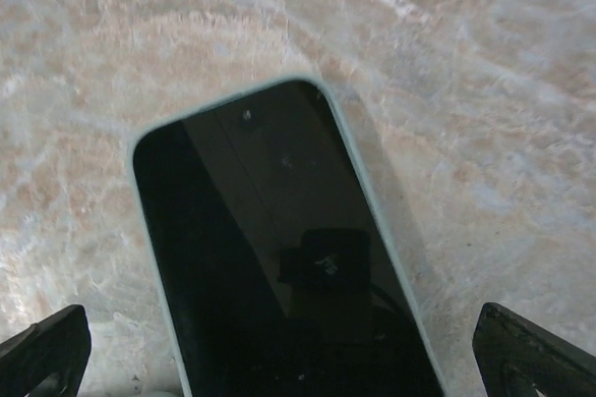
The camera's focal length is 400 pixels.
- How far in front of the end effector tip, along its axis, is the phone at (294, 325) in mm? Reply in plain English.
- About 19 millimeters, forward only.
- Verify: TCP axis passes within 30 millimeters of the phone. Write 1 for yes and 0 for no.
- 1
